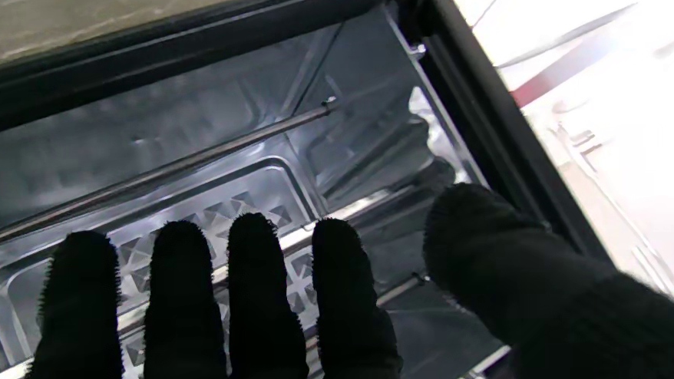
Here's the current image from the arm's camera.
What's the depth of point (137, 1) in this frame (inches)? 6.0 in.
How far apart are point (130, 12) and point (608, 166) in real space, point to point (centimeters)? 65.0 cm.
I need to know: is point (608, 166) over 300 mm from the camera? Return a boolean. True
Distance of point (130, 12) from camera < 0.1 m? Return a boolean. False
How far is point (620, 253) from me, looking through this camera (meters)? 0.571 m.
